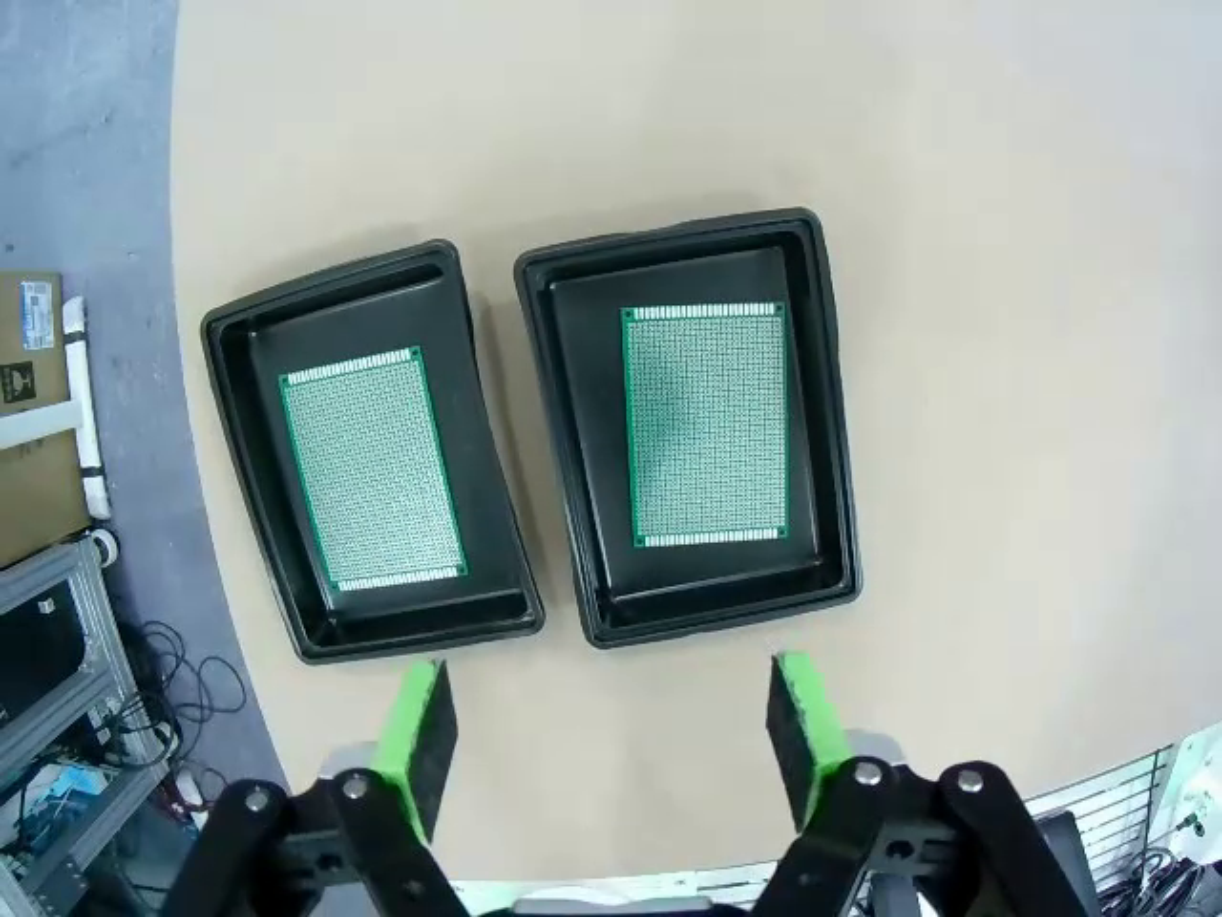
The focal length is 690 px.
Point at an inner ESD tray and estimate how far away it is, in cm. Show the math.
Pixel: (642, 593)
Edges: (664, 227), (734, 624)
Size in the image = √((734 − 664)² + (624 − 227)²) = 403 px
Actual size ≈ 19.1 cm
Depth = focal length × actual size / size in the image = 690 × 19.1 / 403 = 32.7 cm
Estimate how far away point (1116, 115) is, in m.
0.295
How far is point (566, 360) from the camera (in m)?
0.326
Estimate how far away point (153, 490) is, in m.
1.223
